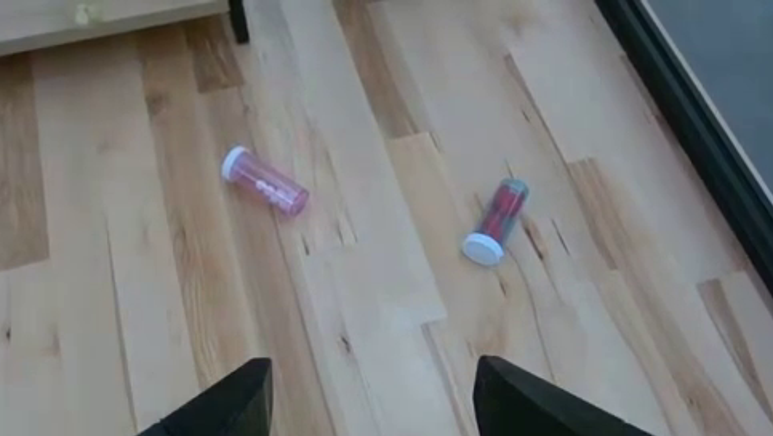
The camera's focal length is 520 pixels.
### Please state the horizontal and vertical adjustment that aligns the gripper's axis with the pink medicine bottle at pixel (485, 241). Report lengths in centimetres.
Go 9.6cm to the right and 3.6cm down.

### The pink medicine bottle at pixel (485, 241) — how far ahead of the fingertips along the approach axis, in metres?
Roughly 0.246m.

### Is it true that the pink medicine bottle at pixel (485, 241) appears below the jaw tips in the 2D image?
No.

